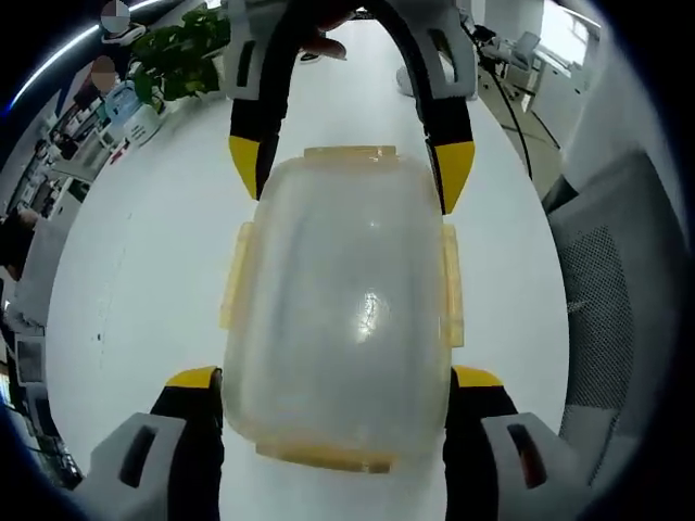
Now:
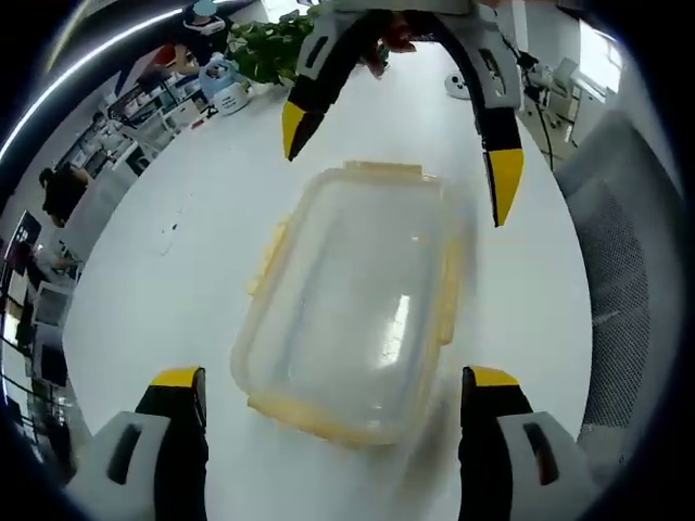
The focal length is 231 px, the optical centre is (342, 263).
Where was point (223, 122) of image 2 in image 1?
[133, 159]
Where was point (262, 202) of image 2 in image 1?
[164, 329]
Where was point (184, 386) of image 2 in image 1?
on the gripper
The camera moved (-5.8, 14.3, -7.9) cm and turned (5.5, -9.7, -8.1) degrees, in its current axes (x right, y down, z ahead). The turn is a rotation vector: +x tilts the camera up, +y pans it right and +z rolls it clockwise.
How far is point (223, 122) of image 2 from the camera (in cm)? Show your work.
Match in image 1: (133, 159)
Lens distortion: too large to triangulate
Depth ≈ 55.2 cm
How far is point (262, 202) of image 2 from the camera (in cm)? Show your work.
Match in image 1: (164, 329)
Lens distortion: too large to triangulate
Depth ≈ 28.3 cm
